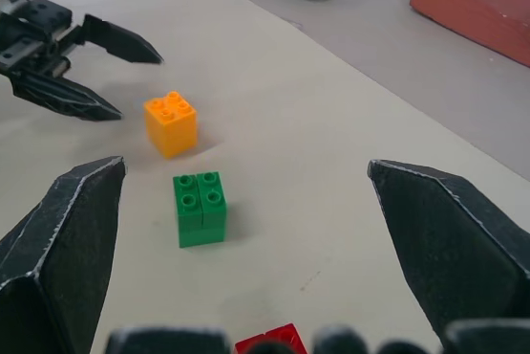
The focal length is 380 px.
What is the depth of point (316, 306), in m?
0.22
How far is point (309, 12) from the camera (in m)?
0.52
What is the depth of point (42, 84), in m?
0.27
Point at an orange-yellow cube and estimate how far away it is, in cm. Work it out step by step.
Location: (170, 116)
Endpoints: (162, 98), (183, 152)
Size in the image = √((183 - 162)² + (152 - 98)²) = 58 px
True size ≈ 4.7 cm
Distance from the camera = focal length × true size / size in the image = 380 × 4.7 / 58 = 30.8 cm
